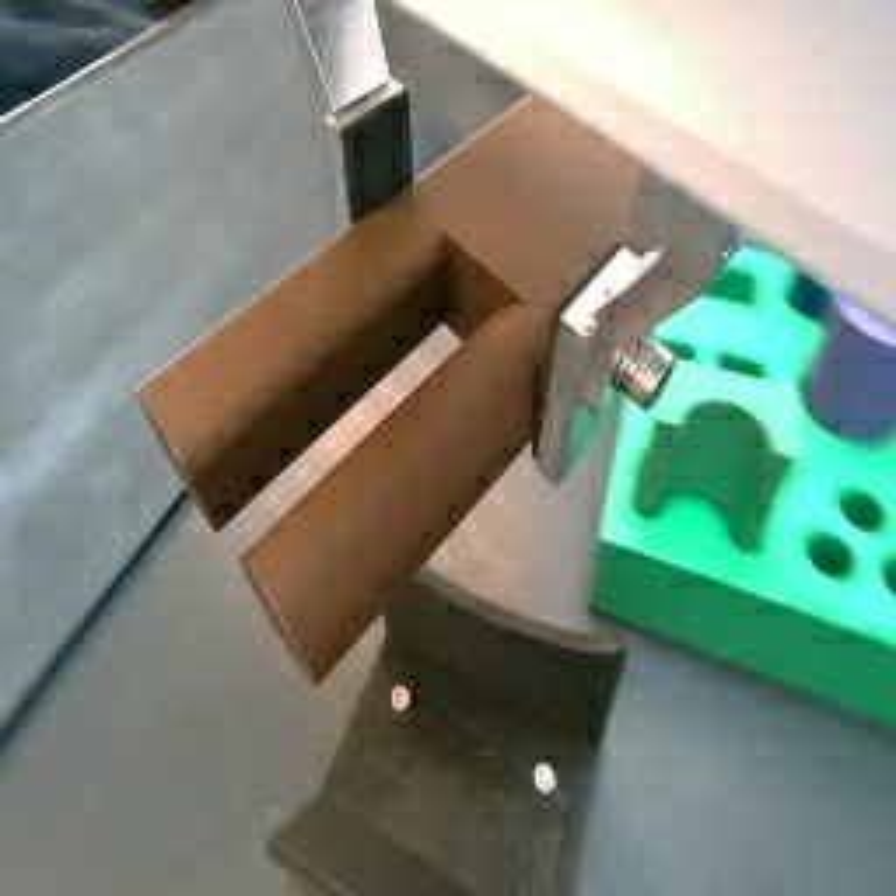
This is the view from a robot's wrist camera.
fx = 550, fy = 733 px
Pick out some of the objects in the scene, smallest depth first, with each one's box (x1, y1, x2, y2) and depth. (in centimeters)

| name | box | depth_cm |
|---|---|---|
| green foam block | [592, 248, 896, 724] | 26.0 |
| black plastic bracket | [270, 584, 623, 896] | 26.6 |
| purple cylinder | [802, 298, 896, 441] | 27.9 |

